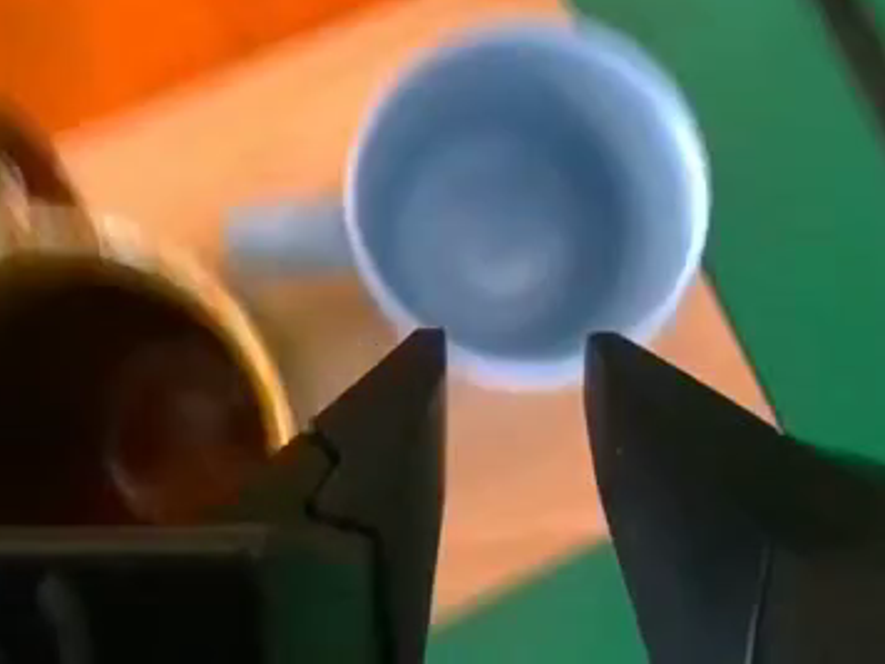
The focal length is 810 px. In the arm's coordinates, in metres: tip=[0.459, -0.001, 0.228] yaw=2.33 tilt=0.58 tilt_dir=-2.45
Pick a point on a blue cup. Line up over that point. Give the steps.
Blue cup: pixel (528, 205)
Going straight down, the gripper lands at: (448, 398)
Error right in the image ≈ 0.020 m
Error up in the image ≈ 0.058 m
Image right, in the arm's axes = (cos(yaw), sin(yaw)) = (cos(2.33), sin(2.33)) = (-0.688, 0.725)
Image up, in the arm's axes = (-sin(yaw), cos(yaw)) = (-0.725, -0.688)
Move = error right × image right + error up × image up = 0.020 × (-0.688, 0.725) + 0.058 × (-0.725, -0.688) = (-0.056, -0.025) m
Goal = tip + move = (0.459, -0.001) + (-0.056, -0.025) = (0.403, -0.026) m
Length of the move = √((-0.056)² + (-0.025)²) = 0.061 m
Already lined up (within 0.02 m)? 0.061 ≥ 0.02, so no
